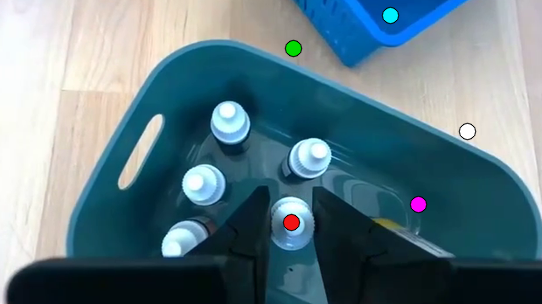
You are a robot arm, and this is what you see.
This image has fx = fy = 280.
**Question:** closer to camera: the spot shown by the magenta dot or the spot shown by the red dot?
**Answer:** the spot shown by the red dot

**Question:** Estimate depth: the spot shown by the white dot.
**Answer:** 17.3 cm

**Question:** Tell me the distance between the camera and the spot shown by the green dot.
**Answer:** 17.4 cm

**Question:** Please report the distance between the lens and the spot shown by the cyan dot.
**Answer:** 18.1 cm

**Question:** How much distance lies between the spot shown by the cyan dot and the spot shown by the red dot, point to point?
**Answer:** 15.9 cm

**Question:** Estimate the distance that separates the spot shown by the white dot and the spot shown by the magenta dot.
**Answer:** 6.0 cm

